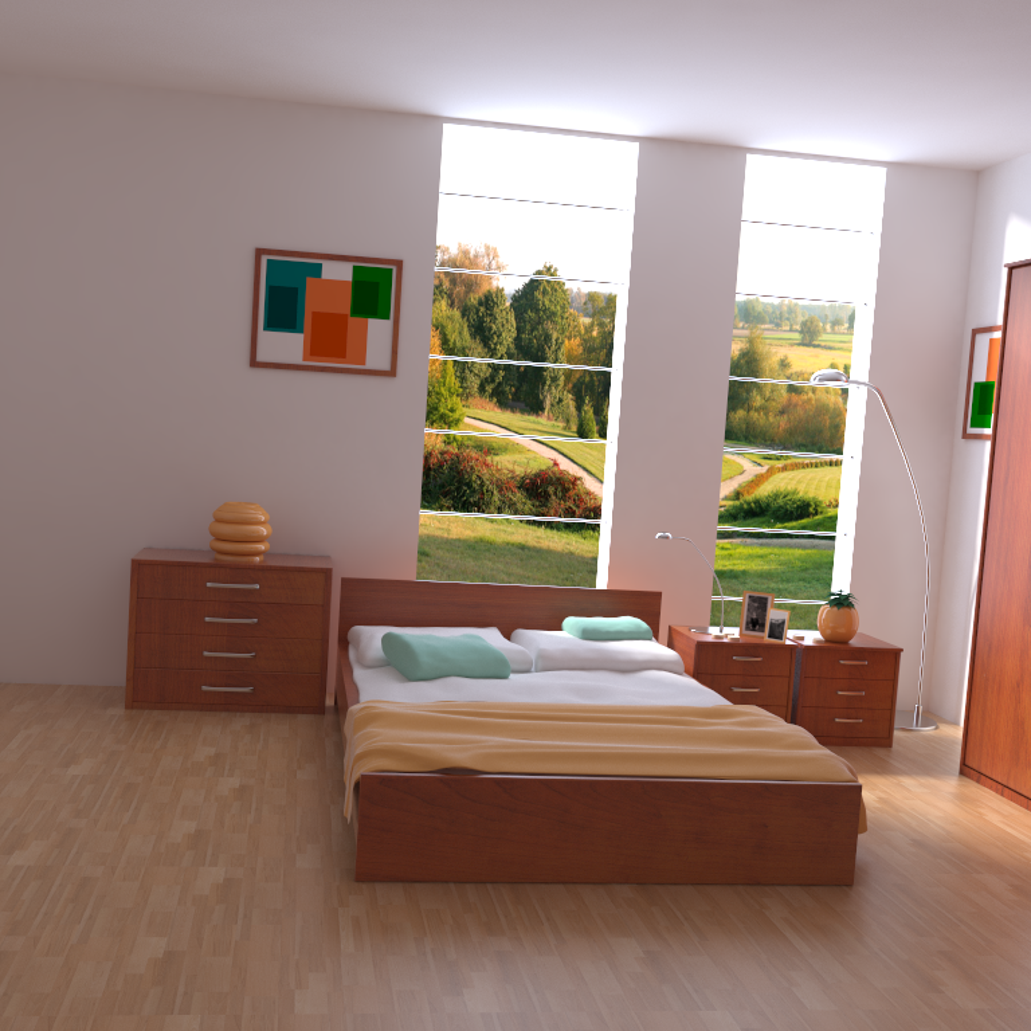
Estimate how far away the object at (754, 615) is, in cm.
505.9
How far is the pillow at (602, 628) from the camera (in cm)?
504.7
